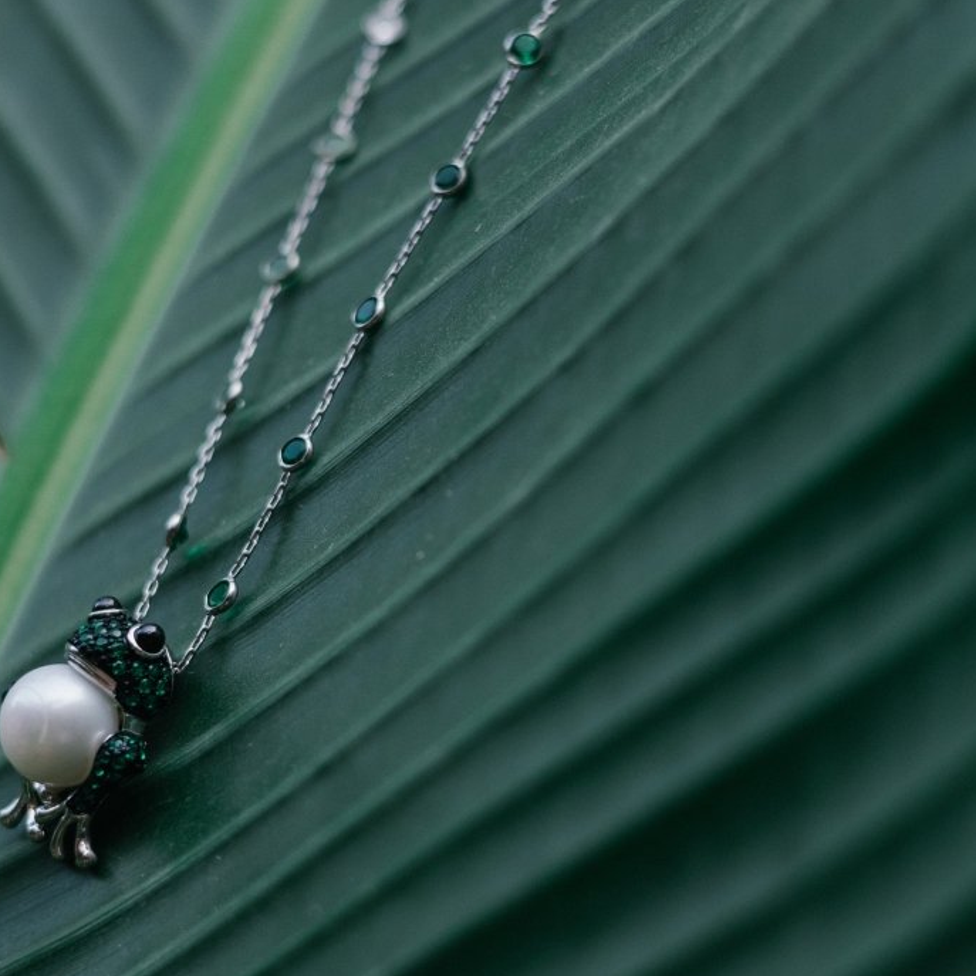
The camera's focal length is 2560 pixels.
What's the overall length of the frog pendant? Answer: Roughly 19 millimeters.
How wide does the hand have to open to take the frog pendant? Answer: roughly 12 millimeters
